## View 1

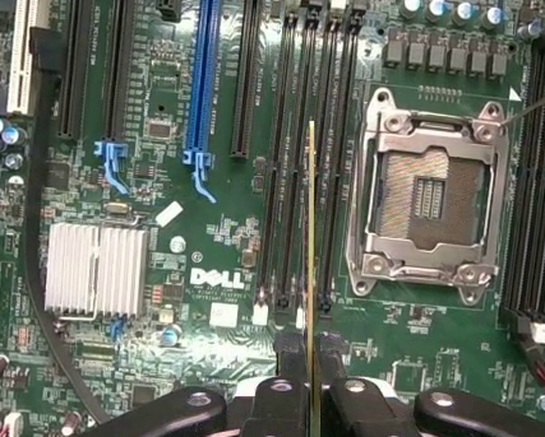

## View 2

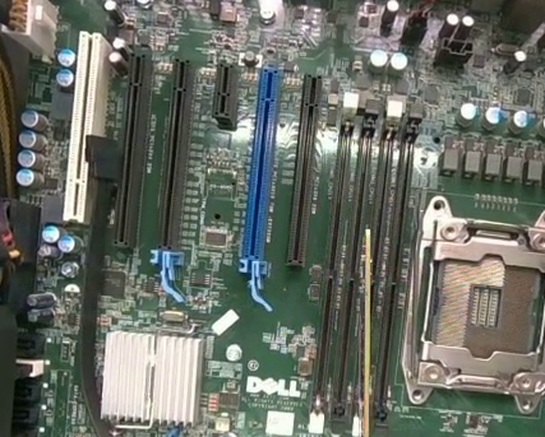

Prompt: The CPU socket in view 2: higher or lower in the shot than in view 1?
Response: Lower.

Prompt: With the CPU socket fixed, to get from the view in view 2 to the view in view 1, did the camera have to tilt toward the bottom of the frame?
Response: Yes.

